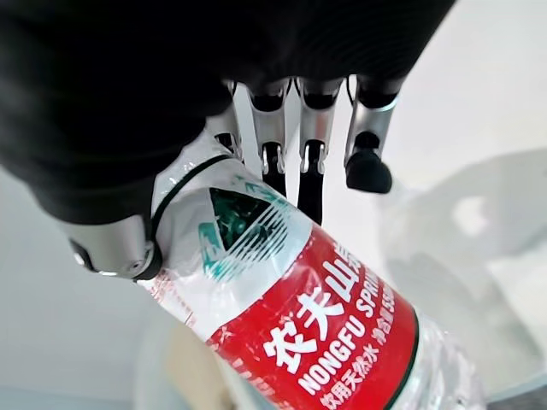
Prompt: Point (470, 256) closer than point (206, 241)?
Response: no

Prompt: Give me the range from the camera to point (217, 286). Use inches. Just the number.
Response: 3.1

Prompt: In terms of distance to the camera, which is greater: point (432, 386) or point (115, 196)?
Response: point (432, 386)

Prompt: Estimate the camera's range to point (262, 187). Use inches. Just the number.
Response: 3.5

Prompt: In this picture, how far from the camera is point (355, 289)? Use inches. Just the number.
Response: 3.3

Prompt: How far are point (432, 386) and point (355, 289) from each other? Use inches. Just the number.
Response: 1.5

